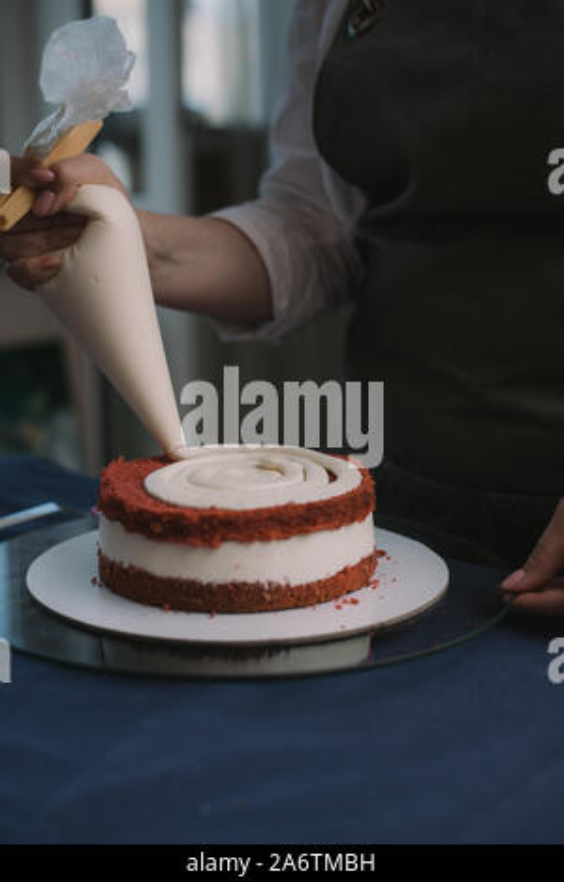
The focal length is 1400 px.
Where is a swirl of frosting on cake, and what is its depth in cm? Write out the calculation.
Position in the image: (250, 476)
Edge pixels: (145, 482), (360, 472)
Size in the image = sqrt((360 - 145)**2 + (482 - 472)**2) = 215 px
True size ~ 13.1 cm
Depth = focal length * true size / size in the image = 1400 * 13.1 / 215 = 85.3 cm
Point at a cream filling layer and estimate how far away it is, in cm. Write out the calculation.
Position in the image: (243, 555)
Edge pixels: (106, 555), (373, 550)
Size in the image = sqrt((373 - 106)**2 + (555 - 550)**2) = 267 px
True size ~ 15.7 cm
Depth = focal length * true size / size in the image = 1400 * 15.7 / 267 = 82.3 cm
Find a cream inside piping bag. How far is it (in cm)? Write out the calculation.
Position in the image: (117, 311)
Edge pixels: (79, 190), (170, 456)
Size in the image = sqrt((170 - 79)**2 + (456 - 190)**2) = 281 px
True size ~ 17.2 cm
Depth = focal length * true size / size in the image = 1400 * 17.2 / 281 = 85.7 cm
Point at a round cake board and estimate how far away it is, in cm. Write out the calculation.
Position in the image: (290, 627)
Edge pixels: (38, 600), (444, 593)
Size in the image = sqrt((444 - 38)**2 + (600 - 593)**2) = 406 px
True size ~ 23.1 cm
Depth = focal length * true size / size in the image = 1400 * 23.1 / 406 = 79.7 cm
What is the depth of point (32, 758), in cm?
65.1
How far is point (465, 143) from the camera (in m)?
0.981
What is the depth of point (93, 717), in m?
0.682
